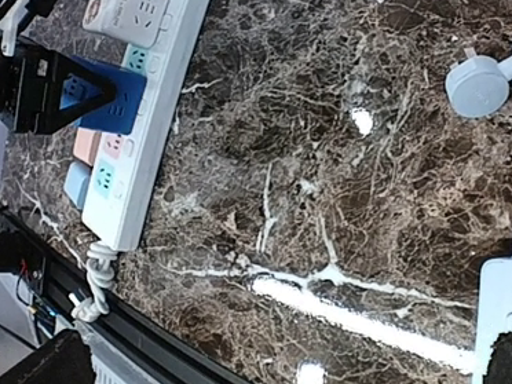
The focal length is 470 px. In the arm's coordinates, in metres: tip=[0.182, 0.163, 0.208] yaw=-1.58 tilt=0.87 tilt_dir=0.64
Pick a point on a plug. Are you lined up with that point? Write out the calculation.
Plug: pixel (478, 90)
Going straight down, the gripper lands at: (482, 275)
Error right in the picture: about 0.003 m
Error up in the picture: about 0.104 m
Picture right, in the arm's axes = (cos(yaw), sin(yaw)) = (cos(-1.58), sin(-1.58)) = (-0.009, -1.000)
Picture up, in the arm's axes = (-sin(yaw), cos(yaw)) = (1.000, -0.009)
Move = error right * picture right + error up * picture up = 0.003 * (-0.009, -1.000) + 0.104 * (1.000, -0.009) = (0.104, -0.004) m
New position = tip + move = (0.182, 0.163) + (0.104, -0.004) = (0.286, 0.159) m
Length of the move = sqrt(0.104^2 + (-0.004)^2) = 0.104 m
Lined up (within 0.02 m)? 0.104 >= 0.02, so no
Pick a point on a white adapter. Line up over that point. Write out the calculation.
White adapter: pixel (127, 8)
Going straight down, the gripper lands at: (482, 275)
Error right in the picture: about -0.275 m
Error up in the picture: about 0.218 m
Picture right, in the arm's axes = (cos(yaw), sin(yaw)) = (cos(-1.58), sin(-1.58)) = (-0.009, -1.000)
Picture up, in the arm's axes = (-sin(yaw), cos(yaw)) = (1.000, -0.009)
Move = error right * picture right + error up * picture up = -0.275 * (-0.009, -1.000) + 0.218 * (1.000, -0.009) = (0.220, 0.273) m
New position = tip + move = (0.182, 0.163) + (0.220, 0.273) = (0.402, 0.436) m
Length of the move = sqrt(0.220^2 + 0.273^2) = 0.351 m
Lined up before the move (within 0.02 m)? 0.351 >= 0.02, so no
